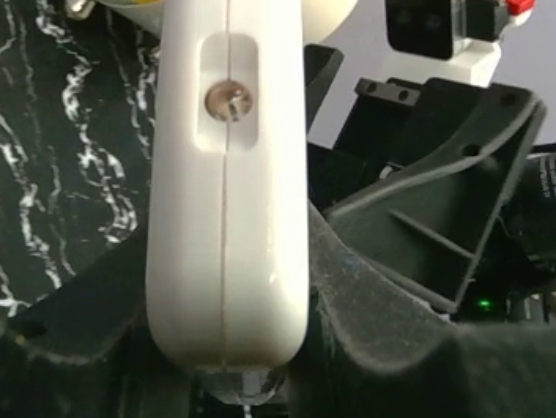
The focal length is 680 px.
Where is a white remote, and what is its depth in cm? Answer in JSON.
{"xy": [229, 278], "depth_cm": 7.8}
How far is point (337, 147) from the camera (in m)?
0.351
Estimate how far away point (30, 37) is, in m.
0.584
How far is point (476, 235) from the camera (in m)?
0.274
